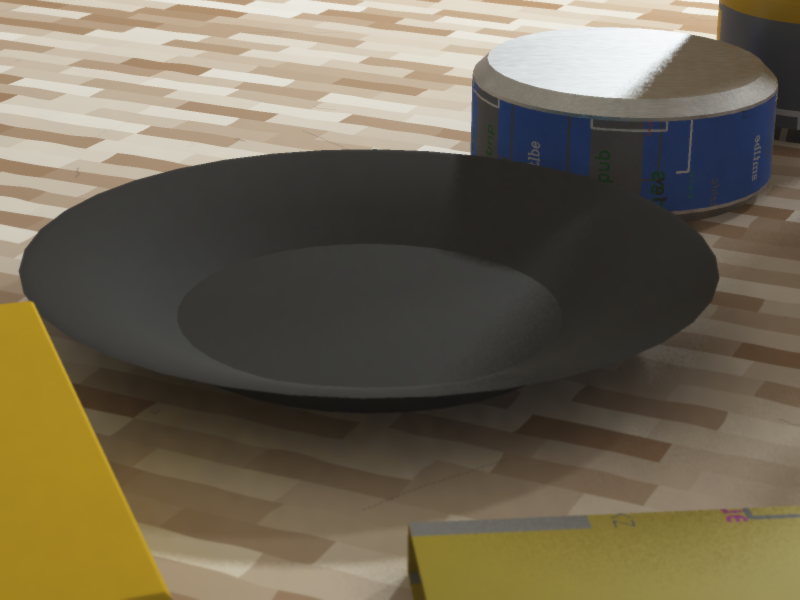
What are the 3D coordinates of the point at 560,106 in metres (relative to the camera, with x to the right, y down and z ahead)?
(0.042, -0.051, 0.508)

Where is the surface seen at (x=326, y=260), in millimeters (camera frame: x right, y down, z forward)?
(-18, -10, 479)

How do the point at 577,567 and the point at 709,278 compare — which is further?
the point at 709,278

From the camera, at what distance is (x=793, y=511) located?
34.5 cm

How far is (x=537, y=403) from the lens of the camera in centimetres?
41.2

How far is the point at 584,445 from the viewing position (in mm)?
394

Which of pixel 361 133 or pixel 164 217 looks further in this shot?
pixel 361 133

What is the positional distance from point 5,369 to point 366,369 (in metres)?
0.09

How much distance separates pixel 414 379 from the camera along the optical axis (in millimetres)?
413

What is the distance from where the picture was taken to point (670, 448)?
393 mm

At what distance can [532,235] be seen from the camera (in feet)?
1.58

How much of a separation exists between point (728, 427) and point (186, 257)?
5.65 inches

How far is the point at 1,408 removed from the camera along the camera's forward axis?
1.094 ft

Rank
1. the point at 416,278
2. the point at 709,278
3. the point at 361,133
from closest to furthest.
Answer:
the point at 709,278, the point at 416,278, the point at 361,133

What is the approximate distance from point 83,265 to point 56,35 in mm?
276

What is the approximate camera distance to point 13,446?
320 mm

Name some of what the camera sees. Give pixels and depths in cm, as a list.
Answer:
- plate (369, 276): 46.9 cm

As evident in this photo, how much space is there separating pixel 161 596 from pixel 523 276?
0.689 ft
